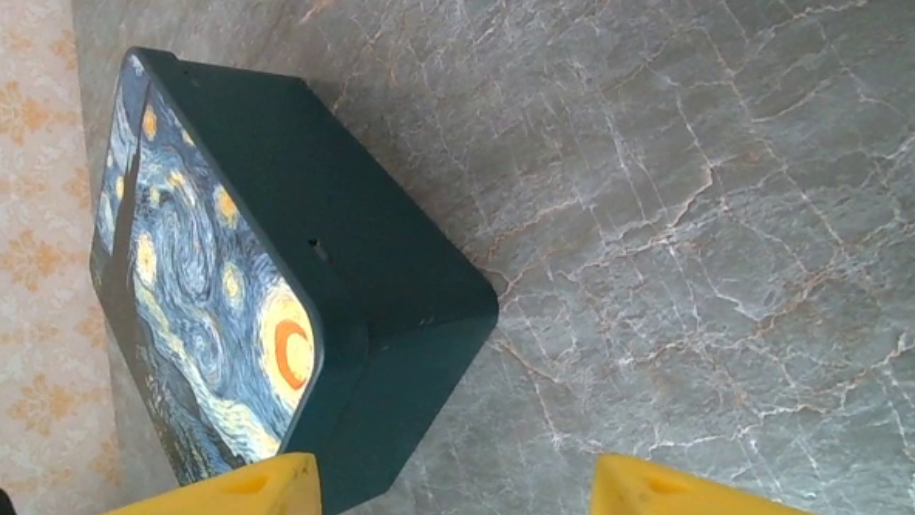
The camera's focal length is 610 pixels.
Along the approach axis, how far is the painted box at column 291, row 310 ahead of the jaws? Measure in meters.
Around 0.077 meters forward.
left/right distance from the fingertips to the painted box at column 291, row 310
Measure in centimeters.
Roughly 4.6 centimeters to the left for the painted box at column 291, row 310.
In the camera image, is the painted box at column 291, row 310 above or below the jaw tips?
The painted box at column 291, row 310 appears above the jaw tips in the camera image.
